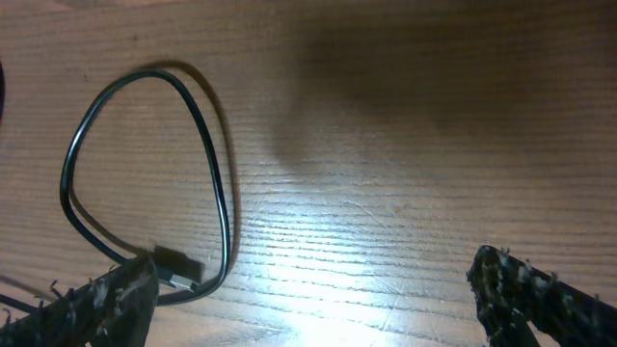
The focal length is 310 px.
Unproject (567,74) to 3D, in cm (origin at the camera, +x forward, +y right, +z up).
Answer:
(13.2, 11.2, 4.2)

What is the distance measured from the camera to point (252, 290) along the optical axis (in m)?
0.175

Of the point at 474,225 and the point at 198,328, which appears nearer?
the point at 474,225

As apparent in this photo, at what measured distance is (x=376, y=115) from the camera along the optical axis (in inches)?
5.84

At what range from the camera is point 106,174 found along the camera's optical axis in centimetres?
17.8

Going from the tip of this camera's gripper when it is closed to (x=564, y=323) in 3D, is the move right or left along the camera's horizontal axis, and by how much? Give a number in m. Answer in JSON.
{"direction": "right", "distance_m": 0.051}

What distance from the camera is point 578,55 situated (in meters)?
0.130

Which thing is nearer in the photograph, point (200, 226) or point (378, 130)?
point (378, 130)

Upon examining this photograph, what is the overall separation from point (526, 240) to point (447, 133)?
0.063 m

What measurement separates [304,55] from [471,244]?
4.79 inches

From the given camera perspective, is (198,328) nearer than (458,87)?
No

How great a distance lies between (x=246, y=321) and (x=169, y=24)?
166 millimetres

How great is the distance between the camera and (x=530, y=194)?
142 millimetres

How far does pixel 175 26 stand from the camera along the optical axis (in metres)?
0.157

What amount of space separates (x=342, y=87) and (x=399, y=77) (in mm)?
26

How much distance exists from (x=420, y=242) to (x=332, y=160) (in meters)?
0.060

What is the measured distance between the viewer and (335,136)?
0.153 metres

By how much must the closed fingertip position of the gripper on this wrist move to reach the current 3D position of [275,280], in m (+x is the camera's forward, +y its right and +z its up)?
(0.076, -0.016, -0.024)

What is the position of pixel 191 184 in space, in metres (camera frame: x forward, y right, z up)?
(0.170, -0.062, -0.007)

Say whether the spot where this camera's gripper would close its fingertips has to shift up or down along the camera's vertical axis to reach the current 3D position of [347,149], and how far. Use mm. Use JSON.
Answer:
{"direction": "up", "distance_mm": 46}

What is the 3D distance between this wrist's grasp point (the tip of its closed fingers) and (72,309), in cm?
5.7

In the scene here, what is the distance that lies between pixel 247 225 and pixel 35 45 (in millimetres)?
155

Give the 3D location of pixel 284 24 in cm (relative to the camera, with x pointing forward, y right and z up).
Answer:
(14.9, -1.0, 7.0)

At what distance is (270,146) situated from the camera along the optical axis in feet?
0.523

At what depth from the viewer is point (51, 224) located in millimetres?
191
